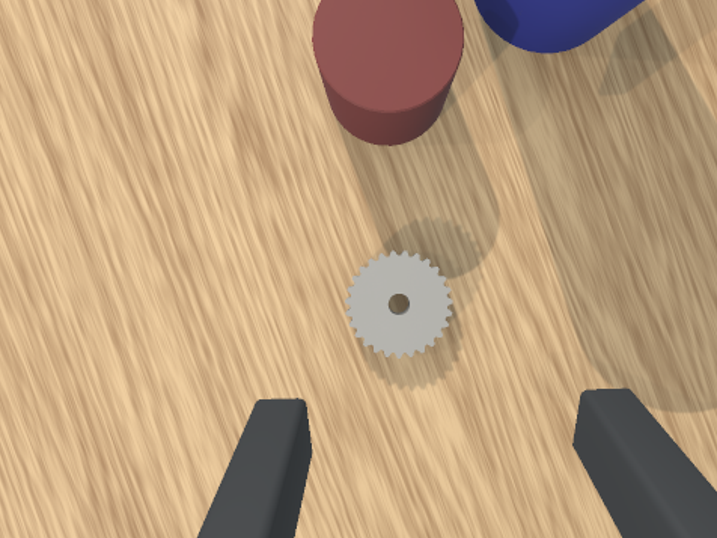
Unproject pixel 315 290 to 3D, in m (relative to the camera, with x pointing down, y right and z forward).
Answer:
(0.009, -0.017, 0.178)

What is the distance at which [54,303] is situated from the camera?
0.184 metres

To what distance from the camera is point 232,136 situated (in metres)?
0.180

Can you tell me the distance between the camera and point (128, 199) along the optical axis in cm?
18.3

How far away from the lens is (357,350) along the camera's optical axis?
17.7cm

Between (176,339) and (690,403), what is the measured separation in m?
0.214

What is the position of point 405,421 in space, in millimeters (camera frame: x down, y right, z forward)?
(63, 20, 176)

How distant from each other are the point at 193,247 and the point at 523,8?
0.153 meters

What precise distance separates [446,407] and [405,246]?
0.225 ft

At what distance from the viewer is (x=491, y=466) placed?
17.4 centimetres

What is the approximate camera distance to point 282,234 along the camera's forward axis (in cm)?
17.9

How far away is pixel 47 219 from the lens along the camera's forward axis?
0.184m

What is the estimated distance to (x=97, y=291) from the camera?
183mm
